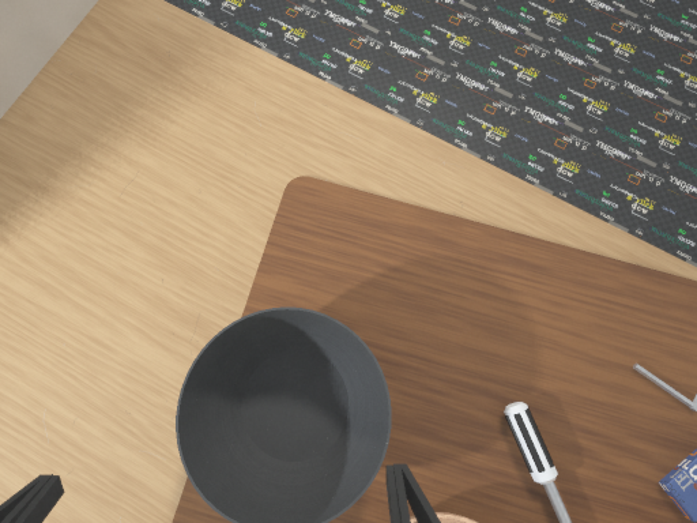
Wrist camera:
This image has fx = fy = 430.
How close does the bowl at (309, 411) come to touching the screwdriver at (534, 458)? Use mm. 105
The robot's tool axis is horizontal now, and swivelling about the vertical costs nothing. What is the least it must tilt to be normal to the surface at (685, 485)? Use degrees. 90
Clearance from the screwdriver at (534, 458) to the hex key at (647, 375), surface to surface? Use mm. 97
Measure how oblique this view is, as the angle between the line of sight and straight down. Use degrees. 13
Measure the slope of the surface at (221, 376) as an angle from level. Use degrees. 64
